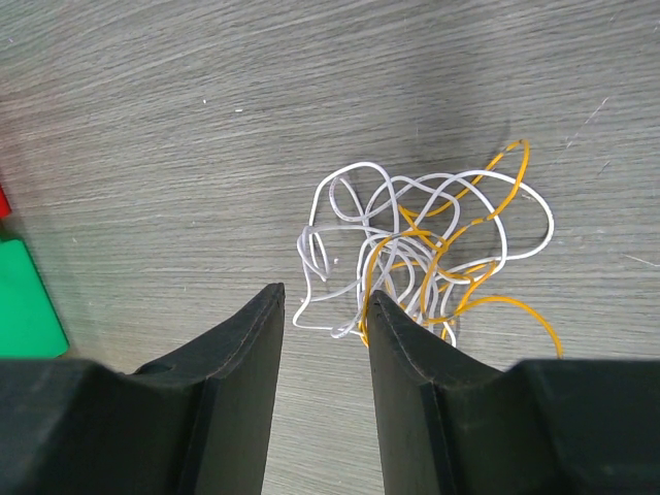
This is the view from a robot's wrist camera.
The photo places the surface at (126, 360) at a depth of 12.5 inches.
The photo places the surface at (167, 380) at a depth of 2.5 inches.
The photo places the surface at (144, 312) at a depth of 11.4 inches.
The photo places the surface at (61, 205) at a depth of 11.3 inches.
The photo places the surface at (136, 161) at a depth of 9.6 inches.
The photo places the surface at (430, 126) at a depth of 6.7 inches.
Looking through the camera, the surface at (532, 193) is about 6.3 inches away.
